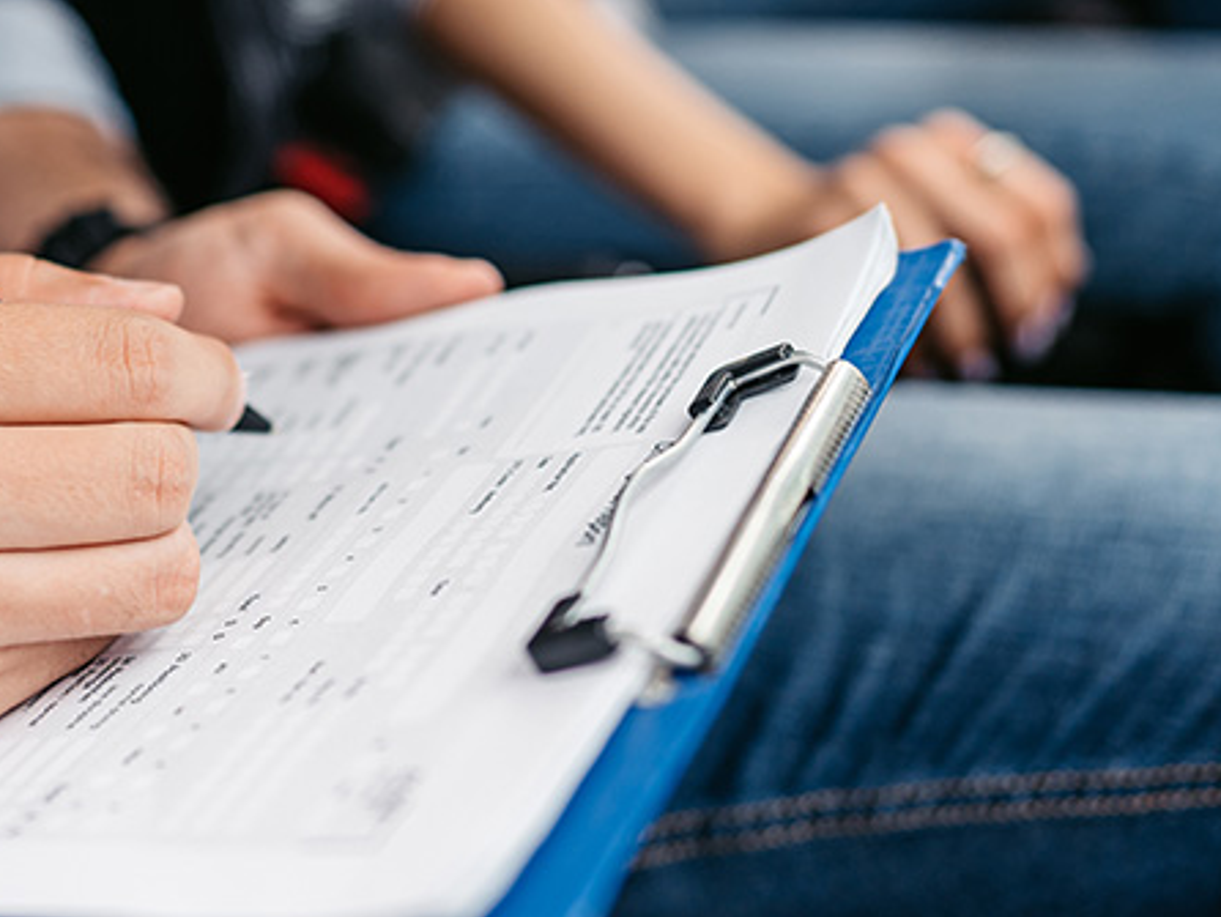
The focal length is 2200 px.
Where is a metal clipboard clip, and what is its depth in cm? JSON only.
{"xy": [743, 537], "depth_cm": 41.6}
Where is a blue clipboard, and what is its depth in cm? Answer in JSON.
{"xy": [554, 869], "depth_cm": 37.5}
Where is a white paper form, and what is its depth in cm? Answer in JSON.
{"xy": [318, 644], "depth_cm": 45.8}
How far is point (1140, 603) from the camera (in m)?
0.614
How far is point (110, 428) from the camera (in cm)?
46.9
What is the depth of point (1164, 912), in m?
0.597
